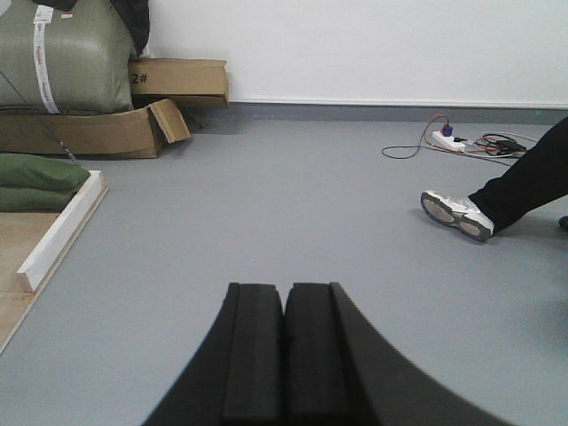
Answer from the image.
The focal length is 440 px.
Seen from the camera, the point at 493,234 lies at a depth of 169.3cm.
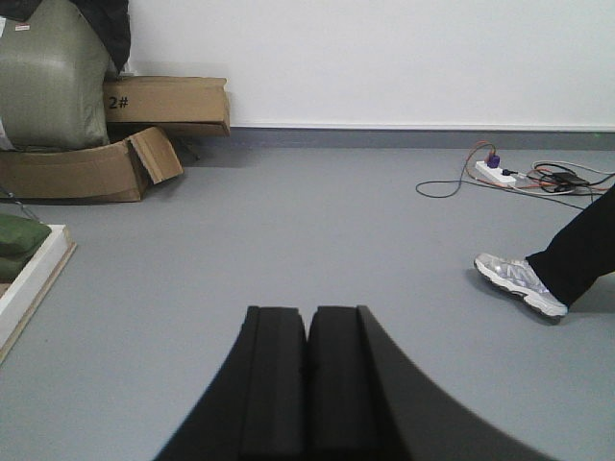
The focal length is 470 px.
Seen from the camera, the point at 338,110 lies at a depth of 235.7cm.
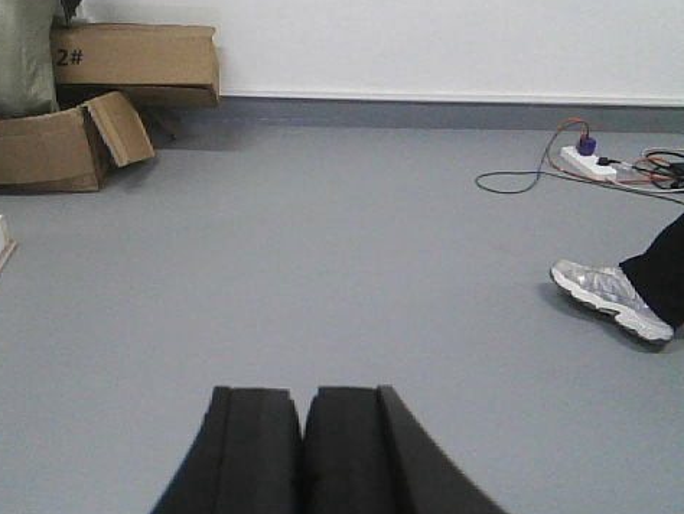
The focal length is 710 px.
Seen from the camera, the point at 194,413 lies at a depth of 134.4cm.
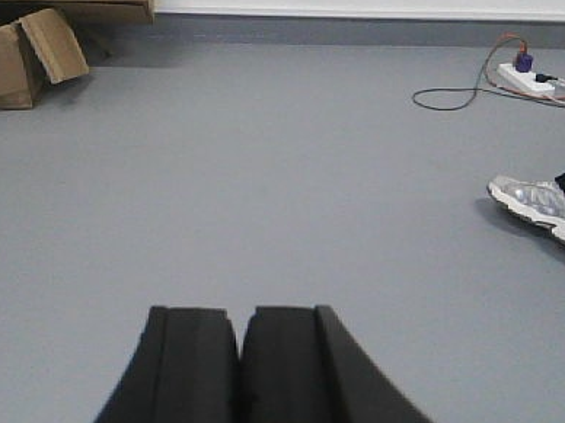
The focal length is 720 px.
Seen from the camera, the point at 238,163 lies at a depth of 190.4cm.
